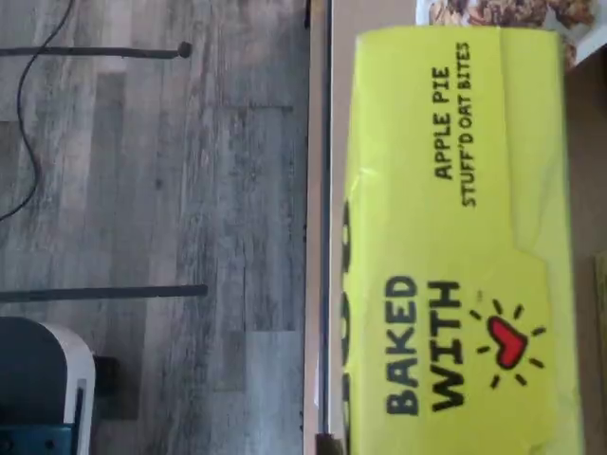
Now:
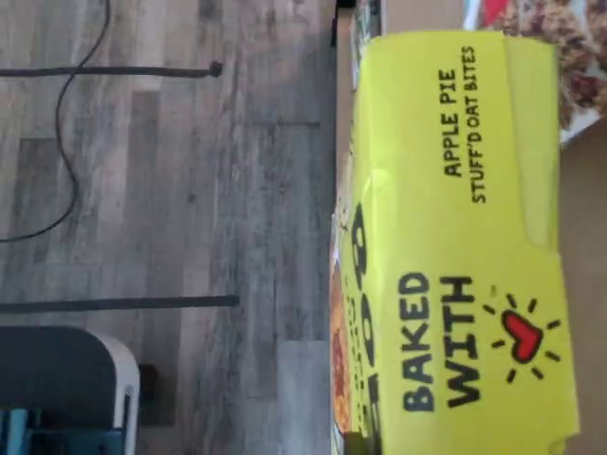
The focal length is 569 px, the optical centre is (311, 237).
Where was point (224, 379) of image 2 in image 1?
[191, 371]
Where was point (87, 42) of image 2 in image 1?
[51, 21]
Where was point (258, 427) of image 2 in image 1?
[225, 419]
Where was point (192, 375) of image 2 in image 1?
[157, 367]
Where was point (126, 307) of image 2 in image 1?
[89, 297]
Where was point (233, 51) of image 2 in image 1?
[204, 31]
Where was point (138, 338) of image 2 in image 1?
[101, 329]
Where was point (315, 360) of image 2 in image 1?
[285, 351]
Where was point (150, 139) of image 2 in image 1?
[115, 122]
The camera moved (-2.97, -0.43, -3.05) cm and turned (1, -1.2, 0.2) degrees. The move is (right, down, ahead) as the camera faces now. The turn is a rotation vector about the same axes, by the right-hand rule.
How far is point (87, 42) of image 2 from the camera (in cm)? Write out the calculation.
In image 1: (51, 21)
Lens distortion: small
Corrected for the turn = (51, 21) rotated by (-1, 1.2, -0.2) degrees = (66, 35)
Disparity in x = 66 − 87 = -21 px
Pixels from centre = 66 − 311 = -245 px
Depth = (focal length × move right − pixels from centre × move ahead) / disparity = (569 × (-2.97) − (-245) × (-3.05)) / (-21) = (-1689.93 − 747.25) / (-21) = -2437.18 / (-21) = 116.1 cm
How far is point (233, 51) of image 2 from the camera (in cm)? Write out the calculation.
In image 1: (204, 31)
Lens distortion: small
Corrected for the turn = (204, 31) rotated by (-1, 1.2, -0.2) degrees = (216, 43)
Disparity in x = 216 − 233 = -17 px
Pixels from centre = 216 − 311 = -95 px
Depth = (focal length × move right − pixels from centre × move ahead) / disparity = (569 × (-2.97) − (-95) × (-3.05)) / (-17) = (-1689.93 − 289.75) / (-17) = -1979.68 / (-17) = 116.5 cm
